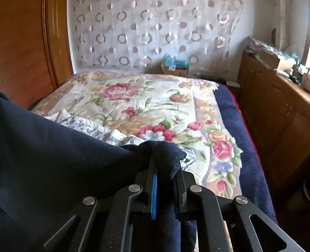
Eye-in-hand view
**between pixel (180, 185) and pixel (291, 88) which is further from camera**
pixel (291, 88)

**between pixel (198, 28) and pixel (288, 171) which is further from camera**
pixel (198, 28)

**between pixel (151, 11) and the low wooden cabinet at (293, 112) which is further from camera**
pixel (151, 11)

